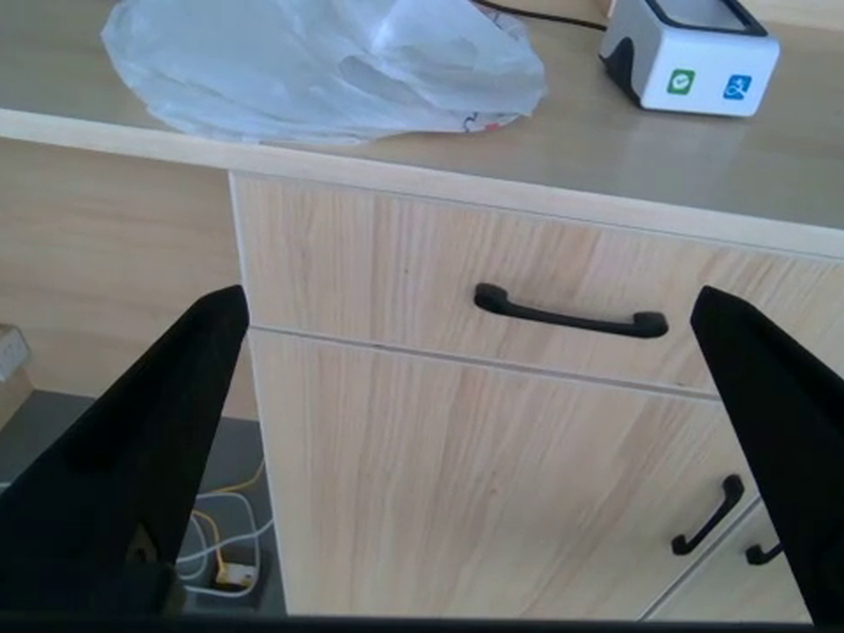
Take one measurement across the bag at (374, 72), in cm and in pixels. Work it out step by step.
True size ≈ 26.4 cm
Opposite edges: (118, 72), (542, 72)
Apparent size = 542 - 118 = 424 px
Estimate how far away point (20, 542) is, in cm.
6.9
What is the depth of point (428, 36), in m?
0.311
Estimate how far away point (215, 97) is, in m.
0.344
